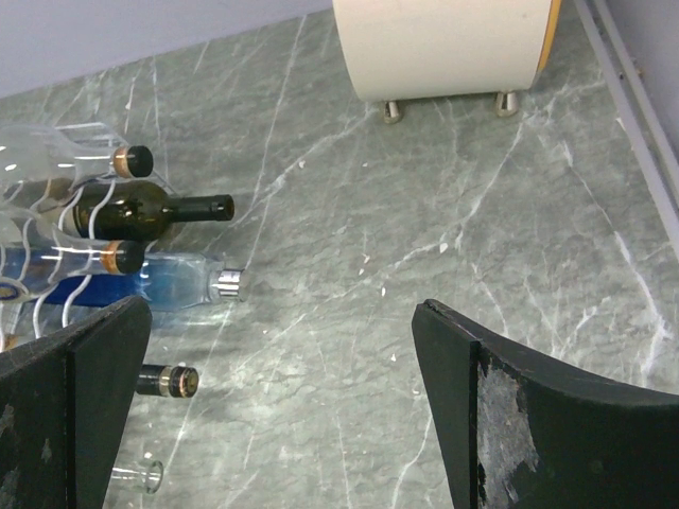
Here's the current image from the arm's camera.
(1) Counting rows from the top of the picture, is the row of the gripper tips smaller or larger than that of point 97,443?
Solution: smaller
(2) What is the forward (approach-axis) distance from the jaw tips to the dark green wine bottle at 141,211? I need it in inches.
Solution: 11.1
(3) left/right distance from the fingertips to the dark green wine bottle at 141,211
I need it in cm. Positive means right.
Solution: -17.0
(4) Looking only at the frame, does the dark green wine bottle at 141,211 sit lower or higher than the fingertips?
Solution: higher
